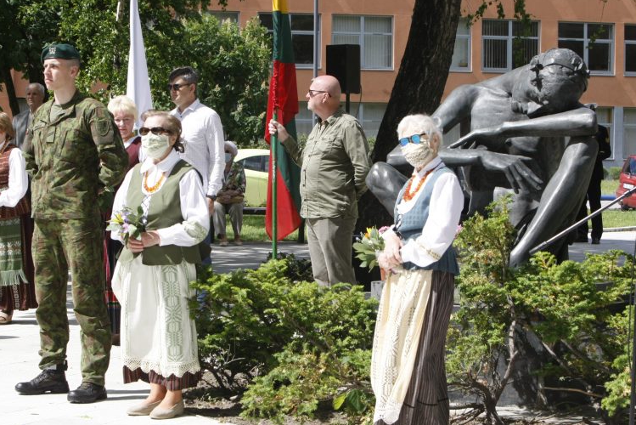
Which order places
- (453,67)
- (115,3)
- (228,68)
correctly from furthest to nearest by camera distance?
(453,67)
(228,68)
(115,3)

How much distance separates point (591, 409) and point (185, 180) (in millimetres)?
2729

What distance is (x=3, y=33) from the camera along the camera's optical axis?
2808 centimetres

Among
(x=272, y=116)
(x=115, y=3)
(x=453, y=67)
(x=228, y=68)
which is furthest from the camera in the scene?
(x=453, y=67)

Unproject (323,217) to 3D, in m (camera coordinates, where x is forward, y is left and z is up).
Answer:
(8.51, -0.04, -0.04)

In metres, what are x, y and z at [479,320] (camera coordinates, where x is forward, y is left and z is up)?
(6.12, -0.89, -0.59)

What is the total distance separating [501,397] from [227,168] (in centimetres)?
1287

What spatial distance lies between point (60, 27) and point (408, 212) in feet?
61.6

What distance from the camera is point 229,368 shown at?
708 cm

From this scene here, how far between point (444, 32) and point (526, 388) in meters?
8.74

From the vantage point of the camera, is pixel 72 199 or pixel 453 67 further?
pixel 453 67

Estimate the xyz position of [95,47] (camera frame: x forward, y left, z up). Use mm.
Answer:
(20488, 4159, 3088)

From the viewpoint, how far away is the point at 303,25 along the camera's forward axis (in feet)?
166

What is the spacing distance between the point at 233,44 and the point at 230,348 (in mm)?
35785

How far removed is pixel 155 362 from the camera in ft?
21.9

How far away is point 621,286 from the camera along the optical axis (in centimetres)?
623

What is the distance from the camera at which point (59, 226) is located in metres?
7.04

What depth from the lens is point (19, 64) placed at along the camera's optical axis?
2801cm

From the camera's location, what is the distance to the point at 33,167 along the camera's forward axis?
729 cm

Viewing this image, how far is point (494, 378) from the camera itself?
6.36 metres

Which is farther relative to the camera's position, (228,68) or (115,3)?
(228,68)

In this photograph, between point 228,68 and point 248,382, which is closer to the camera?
point 248,382

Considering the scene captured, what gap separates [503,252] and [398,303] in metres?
0.80
